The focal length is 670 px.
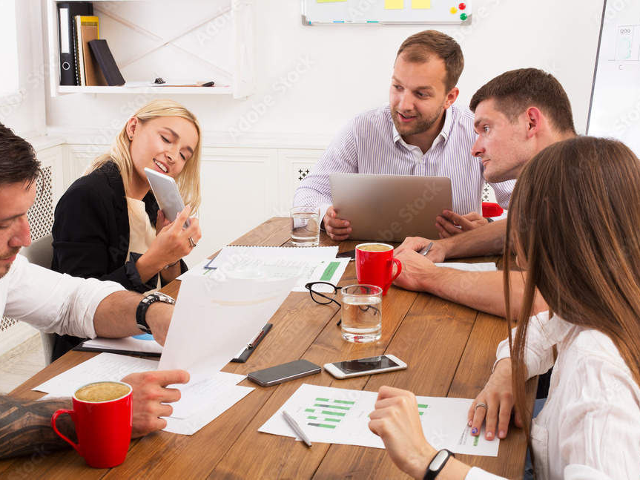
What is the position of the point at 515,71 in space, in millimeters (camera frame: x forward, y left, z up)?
(1964, -572, 494)

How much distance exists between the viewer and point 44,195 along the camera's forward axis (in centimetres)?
336

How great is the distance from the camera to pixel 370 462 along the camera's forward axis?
92cm

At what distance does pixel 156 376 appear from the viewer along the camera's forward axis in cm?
103

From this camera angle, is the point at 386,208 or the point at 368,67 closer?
the point at 386,208

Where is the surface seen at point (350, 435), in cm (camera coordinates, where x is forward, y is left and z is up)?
(98, -4, -29)

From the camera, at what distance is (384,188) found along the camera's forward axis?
1.94 m

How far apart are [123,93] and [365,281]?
82.8 inches

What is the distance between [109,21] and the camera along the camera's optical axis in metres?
3.32

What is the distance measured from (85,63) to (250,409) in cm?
262

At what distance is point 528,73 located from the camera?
1918 mm

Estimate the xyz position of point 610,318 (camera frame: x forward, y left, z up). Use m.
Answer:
(0.93, -0.40, -0.11)

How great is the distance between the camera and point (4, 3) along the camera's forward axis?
10.2 ft

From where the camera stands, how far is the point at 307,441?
0.95 metres

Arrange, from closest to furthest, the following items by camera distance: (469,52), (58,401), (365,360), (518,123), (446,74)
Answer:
(58,401) < (365,360) < (518,123) < (446,74) < (469,52)

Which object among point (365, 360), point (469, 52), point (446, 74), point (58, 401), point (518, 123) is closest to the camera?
point (58, 401)

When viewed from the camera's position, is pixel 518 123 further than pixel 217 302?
Yes

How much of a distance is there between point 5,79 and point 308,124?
1.47m

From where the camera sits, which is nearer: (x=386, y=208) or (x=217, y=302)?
(x=217, y=302)

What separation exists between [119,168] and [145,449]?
121 centimetres

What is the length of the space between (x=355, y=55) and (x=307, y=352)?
7.30 feet

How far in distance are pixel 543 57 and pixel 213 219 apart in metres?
1.78

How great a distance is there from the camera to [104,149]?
3459mm
